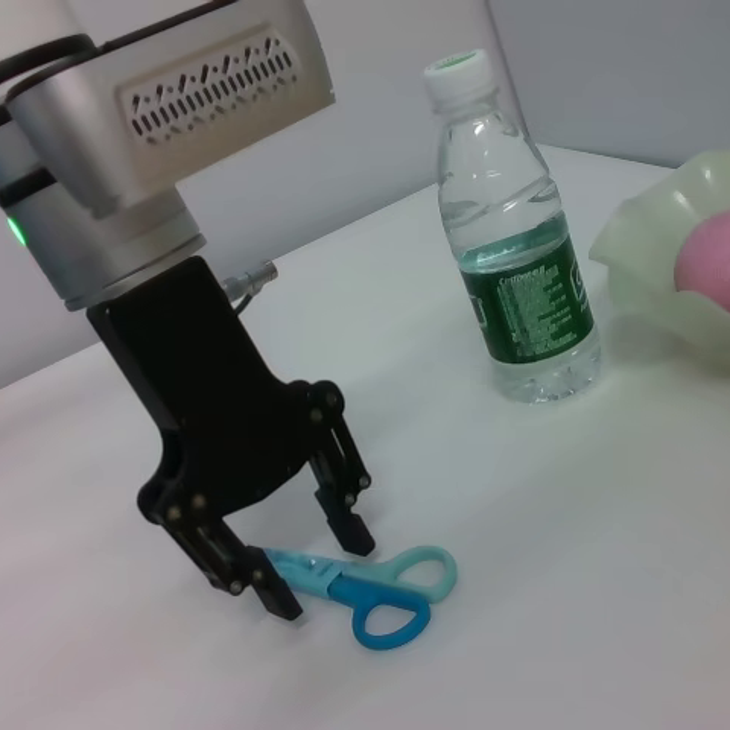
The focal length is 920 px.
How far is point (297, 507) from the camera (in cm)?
47.9
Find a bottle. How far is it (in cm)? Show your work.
Location: (502, 213)
Edges: (450, 57), (563, 397)
Span in the image = √((563 - 450)² + (397 - 57)²) = 358 px
Real span ≈ 17.9 cm
Depth = focal length · real span / span in the image = 920 · 17.9 / 358 = 46.0 cm
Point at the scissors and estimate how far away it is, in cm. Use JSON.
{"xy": [364, 586], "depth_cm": 39.5}
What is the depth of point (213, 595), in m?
0.436
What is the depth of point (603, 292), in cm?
58.2
